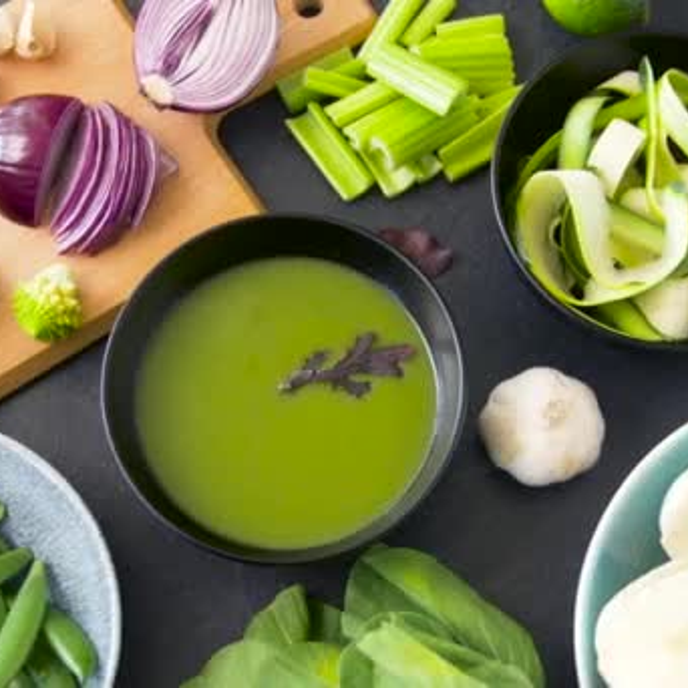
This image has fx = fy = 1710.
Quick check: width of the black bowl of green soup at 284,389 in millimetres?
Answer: 163
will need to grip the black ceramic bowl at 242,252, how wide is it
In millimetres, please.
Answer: 158
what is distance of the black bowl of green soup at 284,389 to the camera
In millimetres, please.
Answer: 780
